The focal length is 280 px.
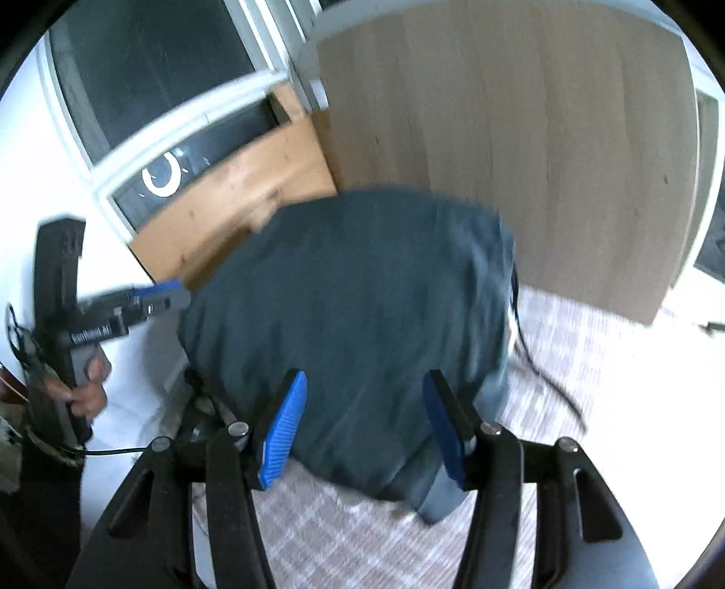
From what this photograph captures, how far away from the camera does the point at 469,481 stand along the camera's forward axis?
2.41 inches

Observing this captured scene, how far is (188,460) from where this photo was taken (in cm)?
6.0

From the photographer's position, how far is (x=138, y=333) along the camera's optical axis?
0.329 meters

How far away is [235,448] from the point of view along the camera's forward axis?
67mm

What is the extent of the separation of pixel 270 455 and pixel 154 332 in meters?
0.414

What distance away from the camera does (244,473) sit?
6.0 cm

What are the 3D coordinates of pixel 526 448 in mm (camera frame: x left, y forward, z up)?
(-49, 64, -45)

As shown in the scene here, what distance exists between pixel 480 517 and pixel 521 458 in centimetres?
2.4

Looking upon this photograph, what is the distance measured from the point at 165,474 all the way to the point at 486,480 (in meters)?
0.086

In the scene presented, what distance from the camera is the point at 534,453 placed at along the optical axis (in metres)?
0.062

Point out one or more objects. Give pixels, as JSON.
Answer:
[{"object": "checked mat", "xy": [372, 535]}, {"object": "big pale wood board", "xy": [535, 159]}, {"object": "black cord", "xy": [544, 376]}]

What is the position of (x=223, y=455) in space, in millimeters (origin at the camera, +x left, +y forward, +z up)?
(39, 62, -43)

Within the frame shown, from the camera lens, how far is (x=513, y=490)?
0.048 metres

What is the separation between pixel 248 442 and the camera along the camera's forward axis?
0.239 feet
